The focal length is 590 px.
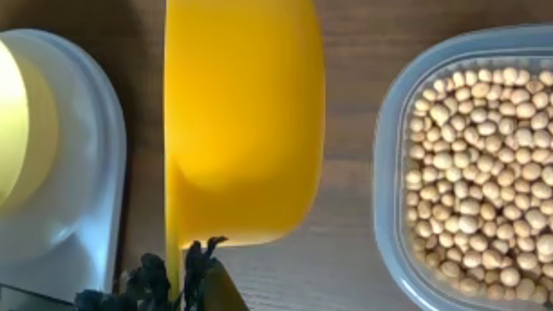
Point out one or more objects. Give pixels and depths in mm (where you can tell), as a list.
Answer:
- clear plastic tub [402,266]
- measuring scoop [243,93]: 95 mm

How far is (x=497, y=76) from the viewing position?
25.9 cm

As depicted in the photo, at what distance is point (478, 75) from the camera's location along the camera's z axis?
0.259m

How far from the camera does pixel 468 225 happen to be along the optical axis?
0.259 m

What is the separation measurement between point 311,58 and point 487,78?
0.177 m

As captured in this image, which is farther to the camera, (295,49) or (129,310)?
(295,49)

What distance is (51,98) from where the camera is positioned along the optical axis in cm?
31.3

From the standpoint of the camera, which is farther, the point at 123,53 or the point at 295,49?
the point at 123,53

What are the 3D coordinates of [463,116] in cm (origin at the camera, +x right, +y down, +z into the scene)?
(7.6, -1.7, 26.3)

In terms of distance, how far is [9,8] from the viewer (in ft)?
1.238

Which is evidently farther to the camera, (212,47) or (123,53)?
(123,53)

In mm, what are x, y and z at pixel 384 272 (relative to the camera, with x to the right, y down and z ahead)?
(52, 59, 322)

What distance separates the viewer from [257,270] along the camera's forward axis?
0.336 m

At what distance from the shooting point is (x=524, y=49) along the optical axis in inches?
9.90

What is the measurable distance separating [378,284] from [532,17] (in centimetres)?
15.2

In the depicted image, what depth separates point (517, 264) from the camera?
0.259 metres

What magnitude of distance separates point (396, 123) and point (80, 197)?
0.584 feet

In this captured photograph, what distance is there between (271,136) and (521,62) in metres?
0.189
